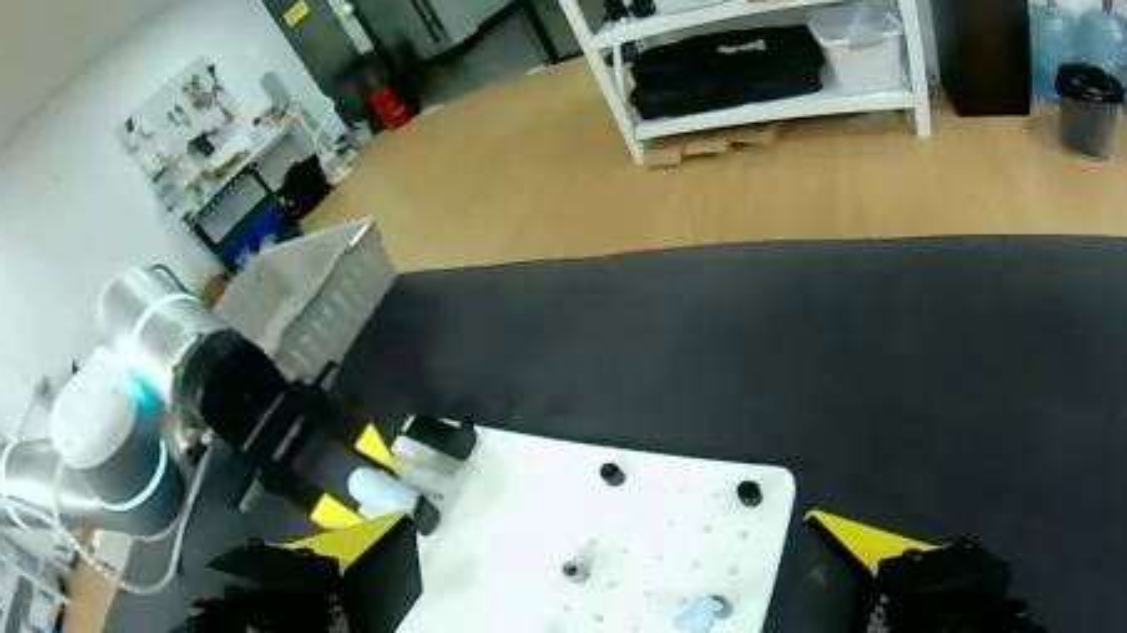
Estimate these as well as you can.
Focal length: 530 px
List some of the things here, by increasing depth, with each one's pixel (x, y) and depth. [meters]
white plastic crate: [302, 300]; 0.672 m
white storage bin: [863, 48]; 1.450 m
white metal shelf: [826, 100]; 1.626 m
black fabric bag: [696, 73]; 1.748 m

